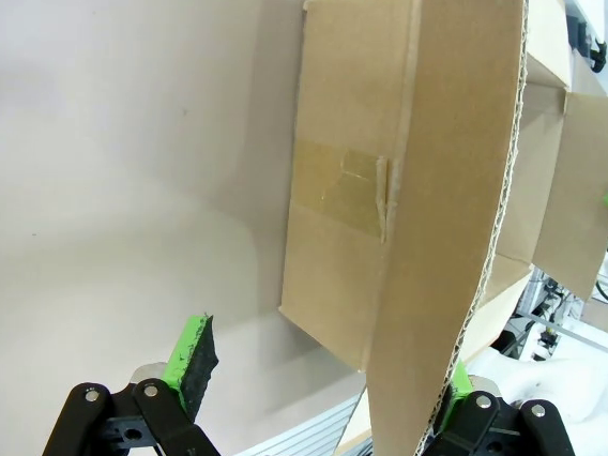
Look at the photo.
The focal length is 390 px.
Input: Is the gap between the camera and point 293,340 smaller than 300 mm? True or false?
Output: false
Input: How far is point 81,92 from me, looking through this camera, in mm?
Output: Around 185 mm.
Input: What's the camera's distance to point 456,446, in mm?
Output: Roughly 76 mm.
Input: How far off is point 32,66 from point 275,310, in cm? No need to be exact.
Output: approx 27 cm
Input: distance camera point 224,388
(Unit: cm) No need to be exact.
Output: Looks like 32 cm.
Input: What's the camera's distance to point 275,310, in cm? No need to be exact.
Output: Its depth is about 33 cm.
